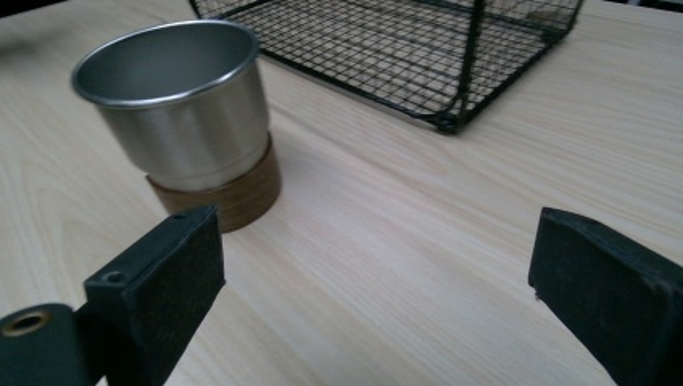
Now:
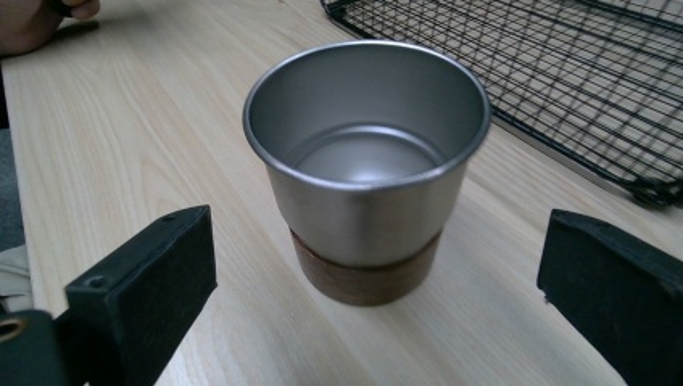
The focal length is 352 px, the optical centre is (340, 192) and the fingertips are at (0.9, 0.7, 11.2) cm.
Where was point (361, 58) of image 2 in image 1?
[176, 37]
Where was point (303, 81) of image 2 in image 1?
[133, 58]
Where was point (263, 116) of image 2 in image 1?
[94, 81]
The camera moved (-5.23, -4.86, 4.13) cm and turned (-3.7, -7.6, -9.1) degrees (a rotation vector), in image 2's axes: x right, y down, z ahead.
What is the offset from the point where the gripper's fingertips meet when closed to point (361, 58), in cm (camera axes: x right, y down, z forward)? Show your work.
In image 1: (176, 37)
Lens distortion: small
With the camera's turn undone = (176, 37) rotated by (3.7, 7.6, 9.1) degrees = (253, -3)
Shift in x = 253 − 361 = -108 px
Pixels from centre = 253 − 340 = -87 px
Depth = (focal length × move right − pixels from centre × move ahead) / shift = (352 × (-5.23) − (-87) × 4.13) / (-108) = (-1840.96 − (-359.31)) / (-108) = -1481.65 / (-108) = 13.7 cm
Right of the camera = (x − centre x) × depth / focal length = (361 − 340) × 13.7 / 352 = 0.8 cm
Down from the camera = (y − centre y) × depth / focal length = (58 − 192) × 13.7 / 352 = -5.2 cm
From the fingertips = (right, down, depth) − fingertips = (0.8, -5.2, 13.7) − (0.9, 0.7, 11.2) = (-0.1, -5.9, 2.5) cm
Is that point where the fingertips would close? no
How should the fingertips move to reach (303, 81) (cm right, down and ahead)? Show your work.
In image 1: (133, 58)
Lens distortion: small
With the camera's turn undone = (133, 58) rotated by (3.7, 7.6, 9.1) degrees = (211, 14)
Shift in x = 211 − 303 = -92 px
Pixels from centre = 211 − 340 = -129 px
Depth = (focal length × move right − pixels from centre × move ahead) / shift = (352 × (-5.23) − (-129) × 4.13) / (-92) = (-1840.96 − (-532.77)) / (-92) = -1308.19 / (-92) = 14.2 cm
Right of the camera = (x − centre x) × depth / focal length = (303 − 340) × 14.2 / 352 = -1.5 cm
Down from the camera = (y − centre y) × depth / focal length = (81 − 192) × 14.2 / 352 = -4.5 cm
From the fingertips = (right, down, depth) − fingertips = (-1.5, -4.5, 14.2) − (0.9, 0.7, 11.2) = (-2.4, -5.2, 3.0) cm
Is that point where the fingertips would close? no
